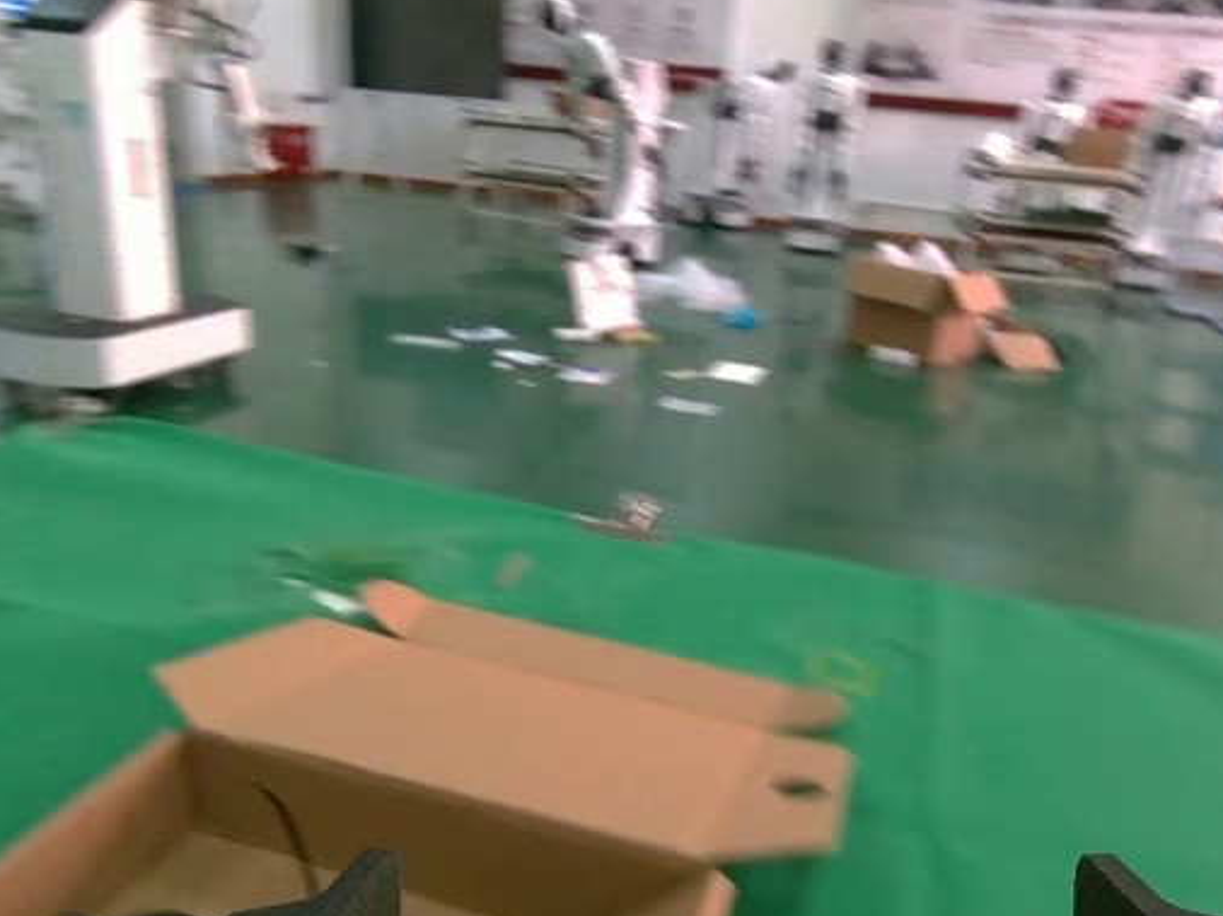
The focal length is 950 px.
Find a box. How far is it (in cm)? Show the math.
Pixel: (561, 779)
Opposite edges: (59, 814), (842, 814)
Apparent size = 842 − 59 = 783 px
True size ≈ 30.8 cm
Distance = focal length × true size ÷ apparent size = 950 × 30.8 ÷ 783 = 37.4 cm
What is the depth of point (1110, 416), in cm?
369.5
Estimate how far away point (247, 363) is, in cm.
346.1
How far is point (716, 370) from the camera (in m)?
3.82
